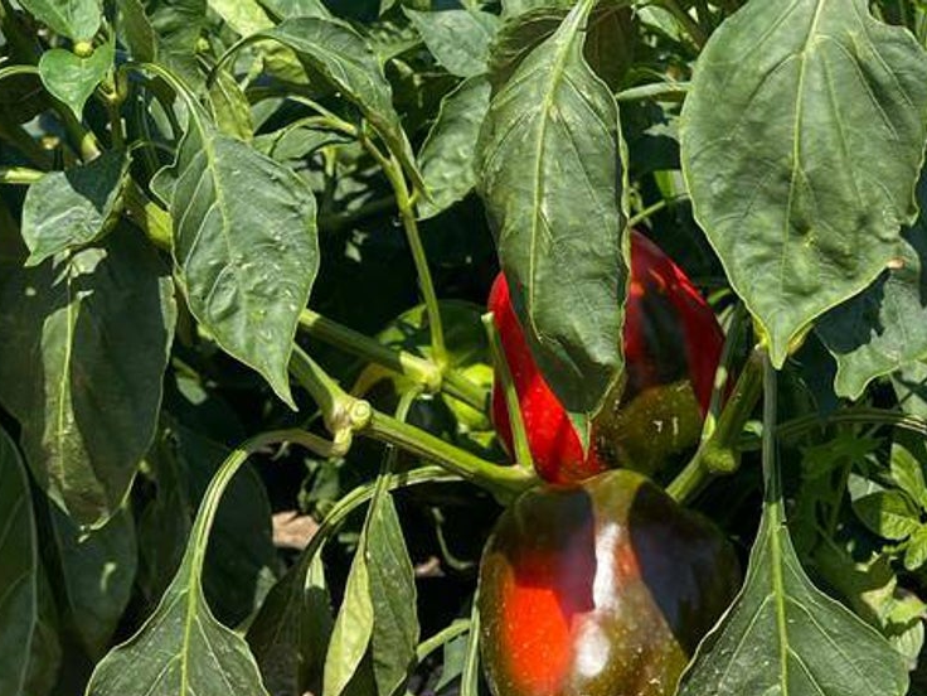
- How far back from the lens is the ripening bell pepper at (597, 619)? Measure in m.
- 0.798 m
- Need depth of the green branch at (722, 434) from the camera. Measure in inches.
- 32.1 in
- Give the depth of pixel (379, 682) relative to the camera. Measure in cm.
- 82.8 cm
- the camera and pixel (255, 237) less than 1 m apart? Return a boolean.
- true
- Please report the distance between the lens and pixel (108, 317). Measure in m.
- 0.786 m
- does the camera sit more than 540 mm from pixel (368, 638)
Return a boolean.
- true
